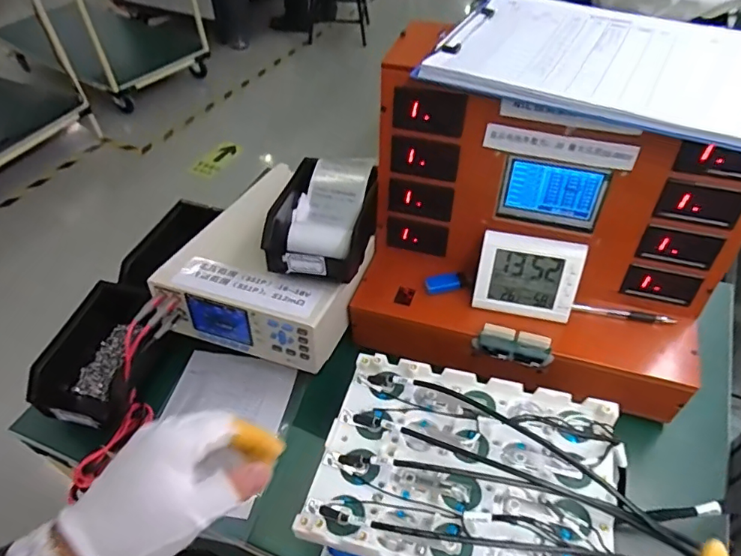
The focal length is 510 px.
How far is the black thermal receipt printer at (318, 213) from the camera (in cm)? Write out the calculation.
Endpoints: (318, 159), (319, 278)
Physical size ≈ 14.5 cm
Size in pixels = √((319 − 318)² + (278 − 159)²) = 119 px
Distance from the camera = focal length × physical size ÷ size in pixels = 510 × 14.5 ÷ 119 = 62.1 cm
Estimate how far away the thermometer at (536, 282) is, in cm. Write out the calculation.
Endpoints: (477, 266), (579, 284)
Physical size ≈ 11.9 cm
Size in pixels = √((579 − 477)² + (284 − 266)²) = 104 px
Distance from the camera = focal length × physical size ÷ size in pixels = 510 × 11.9 ÷ 104 = 58.4 cm
